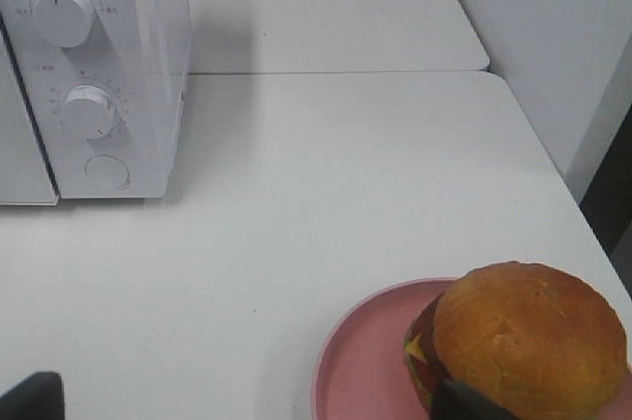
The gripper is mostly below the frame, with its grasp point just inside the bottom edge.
How far away does the round button at (105, 171) sit from the point where this was shot? Reply in plain English.
In this image, the depth of the round button at (105, 171) is roughly 50.2 centimetres.

How far does the hand have to reach forward to get level with the burger? Reply in plain English.
The approach-axis offset between the TCP and the burger is 16.1 centimetres.

Side of the round button at (105, 171) with respect to the end effector: left or right? Reply in plain English.
The lateral correction needed for the round button at (105, 171) is to the left.

In the photo, does the dial knob at (63, 23) appear to the left of the hand? Write 1 for yes and 0 for no.
1

Should the hand be moved left or right to match up with the burger? Reply in plain English.
Aligning the TCP with the burger requires a shift to the right.

need to line the fingers up with the pink plate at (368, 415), which way, left or right? Reply in plain English.
In this image, the pink plate sits on the gripper's right.

Looking at this wrist-camera photo, should the end effector go up or down to be pointed right at the dial knob at (63, 23)? Reply in plain English.
In image space, the end effector points at the dial knob at (63, 23) after moving up.

What is the projected distance from the fingertips to the pink plate along the approach direction? Reply in plain English.
The along-axis distance from the fingertips to the pink plate works out to 21.6 centimetres.

